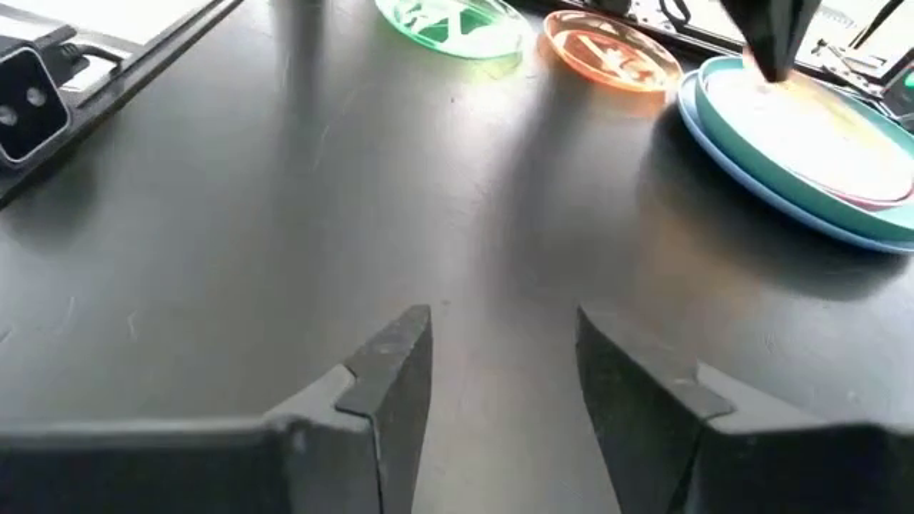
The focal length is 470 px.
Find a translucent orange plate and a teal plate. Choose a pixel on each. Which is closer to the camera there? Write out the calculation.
Translucent orange plate: pixel (604, 49), depth ≈ 51.3 cm
Teal plate: pixel (887, 223), depth ≈ 35.7 cm
Depths: 35.7 < 51.3
Answer: teal plate
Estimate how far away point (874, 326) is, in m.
0.329
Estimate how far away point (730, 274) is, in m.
0.327
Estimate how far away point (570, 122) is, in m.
0.410
